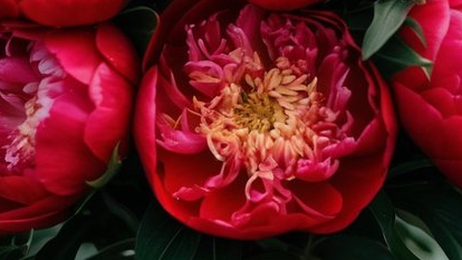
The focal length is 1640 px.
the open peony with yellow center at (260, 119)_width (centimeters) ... 10.8
